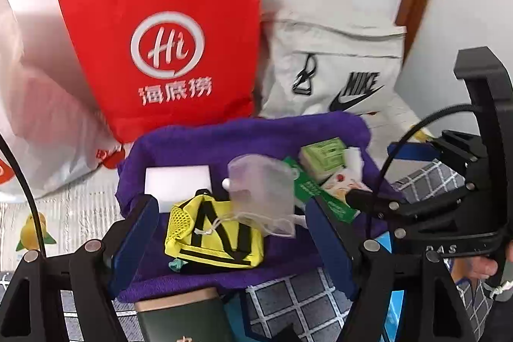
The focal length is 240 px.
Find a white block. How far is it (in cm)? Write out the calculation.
Position in the image: (176, 183)
Opposite edges: (144, 191), (211, 186)
Span in pixels = √((211 - 144)² + (191 - 186)²) = 67 px
True span ≈ 8.0 cm
Distance from the camera = focal length · true span / span in pixels = 240 · 8.0 / 67 = 28.7 cm
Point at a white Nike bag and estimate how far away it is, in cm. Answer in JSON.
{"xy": [343, 70], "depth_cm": 33.2}
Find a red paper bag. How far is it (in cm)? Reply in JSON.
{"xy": [163, 39], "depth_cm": 23.8}
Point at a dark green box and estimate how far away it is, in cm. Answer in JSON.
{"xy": [190, 330], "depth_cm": 14.6}
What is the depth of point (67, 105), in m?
0.257
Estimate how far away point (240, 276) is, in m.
0.201
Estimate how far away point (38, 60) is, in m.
0.290
